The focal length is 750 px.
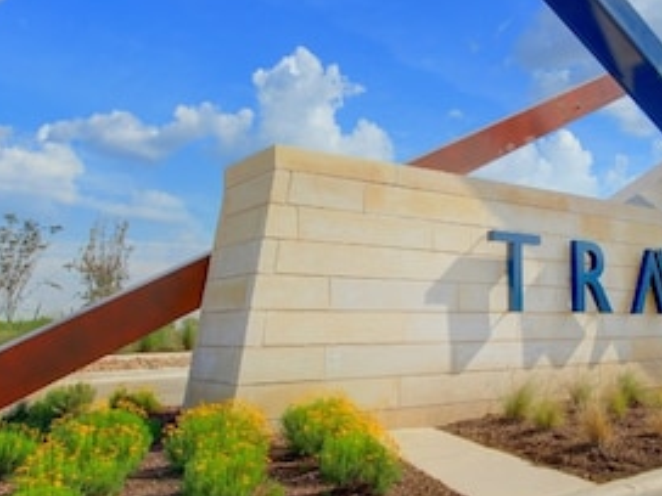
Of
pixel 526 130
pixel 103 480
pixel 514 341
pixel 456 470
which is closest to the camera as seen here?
pixel 103 480

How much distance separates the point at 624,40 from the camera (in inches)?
429

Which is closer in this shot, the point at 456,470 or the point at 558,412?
the point at 456,470

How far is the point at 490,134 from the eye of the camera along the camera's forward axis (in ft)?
45.4

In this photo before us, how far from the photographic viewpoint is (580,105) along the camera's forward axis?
49.8 ft

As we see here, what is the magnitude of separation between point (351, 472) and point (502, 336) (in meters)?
5.04

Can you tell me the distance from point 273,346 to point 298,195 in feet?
5.58

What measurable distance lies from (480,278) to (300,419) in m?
4.04

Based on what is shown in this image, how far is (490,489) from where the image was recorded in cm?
573

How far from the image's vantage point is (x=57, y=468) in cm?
557

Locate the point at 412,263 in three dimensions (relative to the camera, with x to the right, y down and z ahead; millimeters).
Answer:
(1059, 200, 9370)

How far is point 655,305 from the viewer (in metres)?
12.1

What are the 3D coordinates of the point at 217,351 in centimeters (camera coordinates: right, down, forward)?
(-118, 115, 873)

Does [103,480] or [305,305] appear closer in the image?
[103,480]

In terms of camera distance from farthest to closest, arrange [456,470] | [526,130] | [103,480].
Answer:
1. [526,130]
2. [456,470]
3. [103,480]

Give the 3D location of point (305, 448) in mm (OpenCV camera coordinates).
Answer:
(-176, 1731, 6637)

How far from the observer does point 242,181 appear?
9.35 metres

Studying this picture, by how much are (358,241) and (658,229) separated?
252 inches

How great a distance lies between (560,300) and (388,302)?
3185 millimetres

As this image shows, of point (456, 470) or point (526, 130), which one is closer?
point (456, 470)

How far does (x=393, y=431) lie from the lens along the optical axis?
886cm

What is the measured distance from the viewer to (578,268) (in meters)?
10.9

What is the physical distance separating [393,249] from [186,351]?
17520mm
